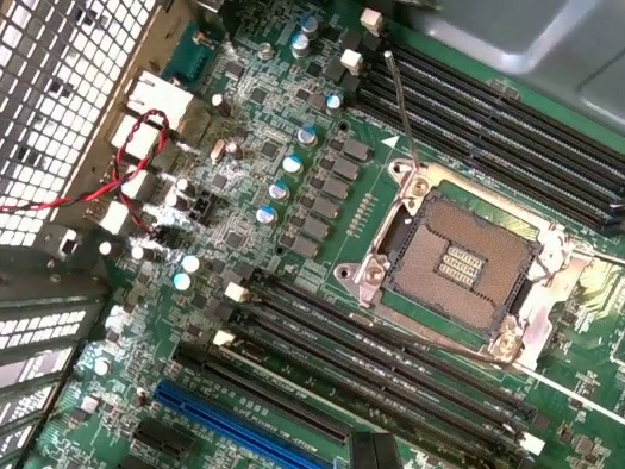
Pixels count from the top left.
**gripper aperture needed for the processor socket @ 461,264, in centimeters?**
5.8 centimeters

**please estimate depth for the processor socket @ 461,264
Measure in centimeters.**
22.2 centimeters

